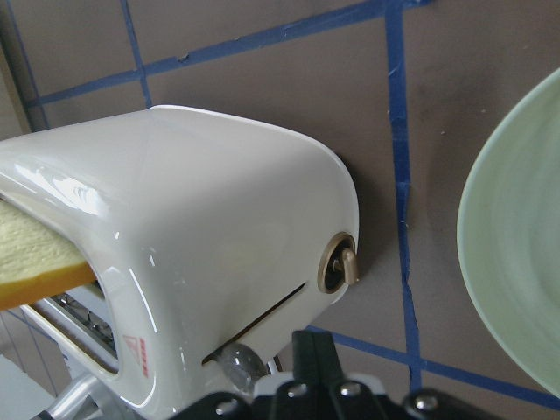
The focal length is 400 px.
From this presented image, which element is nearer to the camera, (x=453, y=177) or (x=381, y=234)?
(x=453, y=177)

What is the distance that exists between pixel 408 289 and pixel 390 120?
0.381 ft

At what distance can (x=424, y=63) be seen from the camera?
0.723 ft

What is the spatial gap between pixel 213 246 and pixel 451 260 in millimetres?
154

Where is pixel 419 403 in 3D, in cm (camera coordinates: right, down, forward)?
(3.5, 5.1, 10.4)

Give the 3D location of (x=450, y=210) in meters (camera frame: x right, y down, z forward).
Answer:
(0.098, 0.002, 0.241)

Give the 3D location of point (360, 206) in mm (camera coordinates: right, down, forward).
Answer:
(52, 0, 279)

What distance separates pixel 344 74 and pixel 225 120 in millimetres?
99

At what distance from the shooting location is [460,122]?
0.220 meters

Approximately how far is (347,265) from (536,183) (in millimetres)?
109

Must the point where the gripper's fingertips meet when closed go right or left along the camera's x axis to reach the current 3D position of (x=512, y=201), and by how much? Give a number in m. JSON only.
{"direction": "right", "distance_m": 0.106}

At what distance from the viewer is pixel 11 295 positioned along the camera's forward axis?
6.84 inches

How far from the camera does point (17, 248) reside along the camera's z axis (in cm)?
19.4

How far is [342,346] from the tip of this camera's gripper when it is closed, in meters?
0.189

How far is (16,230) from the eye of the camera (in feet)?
0.691

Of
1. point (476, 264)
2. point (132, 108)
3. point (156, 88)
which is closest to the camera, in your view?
point (476, 264)

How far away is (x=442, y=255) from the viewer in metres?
0.255

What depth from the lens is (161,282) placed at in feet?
0.535

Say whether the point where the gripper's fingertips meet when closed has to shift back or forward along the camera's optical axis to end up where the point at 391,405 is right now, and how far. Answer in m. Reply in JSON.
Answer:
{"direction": "back", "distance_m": 0.048}

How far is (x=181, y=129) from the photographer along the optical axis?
0.911ft

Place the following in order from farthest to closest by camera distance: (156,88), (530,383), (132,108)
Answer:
(132,108), (156,88), (530,383)

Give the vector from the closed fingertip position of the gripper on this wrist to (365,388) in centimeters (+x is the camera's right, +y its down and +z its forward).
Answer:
(1.2, -0.9, -4.5)

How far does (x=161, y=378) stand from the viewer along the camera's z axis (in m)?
0.179

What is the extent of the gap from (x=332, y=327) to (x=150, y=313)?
0.204m

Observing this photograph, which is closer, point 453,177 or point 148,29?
point 453,177

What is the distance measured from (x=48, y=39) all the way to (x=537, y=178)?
506mm
